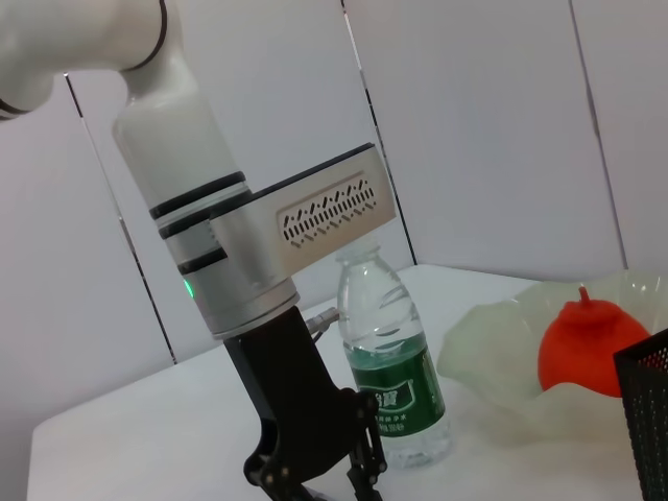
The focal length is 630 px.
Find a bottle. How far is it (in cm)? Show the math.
Position in the image: (390, 366)
Opposite edges: (349, 367), (426, 341)
Size in the image = sqrt((426 - 349)^2 + (367 - 341)^2) = 81 px
Real size ≈ 5.8 cm
Distance = focal length * real size / size in the image = 630 * 5.8 / 81 = 45.1 cm
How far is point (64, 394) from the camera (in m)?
0.835
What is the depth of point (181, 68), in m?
0.341
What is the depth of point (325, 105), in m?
0.940
